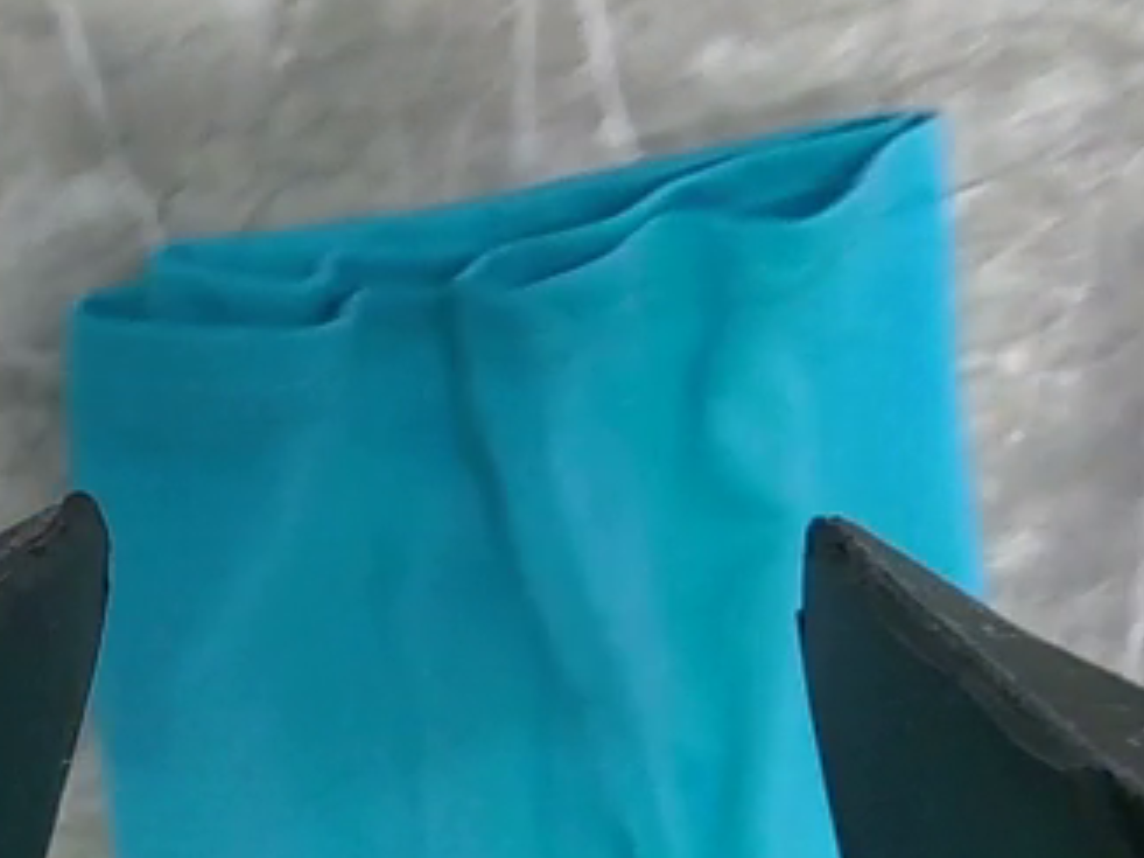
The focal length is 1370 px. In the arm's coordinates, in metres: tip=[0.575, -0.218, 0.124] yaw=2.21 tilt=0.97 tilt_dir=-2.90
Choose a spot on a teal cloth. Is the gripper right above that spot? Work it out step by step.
Teal cloth: at (463, 478)
Going straight down, the gripper lands at: (210, 478)
Error right in the image ≈ 0.047 m
Error up in the image ≈ -0.002 m
Image right, in the arm's axes = (cos(yaw), sin(yaw)) = (cos(2.21), sin(2.21)) = (-0.597, 0.803)
Image up, in the arm's axes = (-sin(yaw), cos(yaw)) = (-0.803, -0.597)
Move = error right × image right + error up × image up = 0.047 × (-0.597, 0.803) + (-0.002) × (-0.803, -0.597) = (-0.026, 0.039) m
Goal = tip + move = (0.575, -0.218) + (-0.026, 0.039) = (0.549, -0.179) m
Distance to move = √((-0.026)² + 0.039²) = 0.047 m
Lined up (within 0.02 m)? 0.047 ≥ 0.02, so no
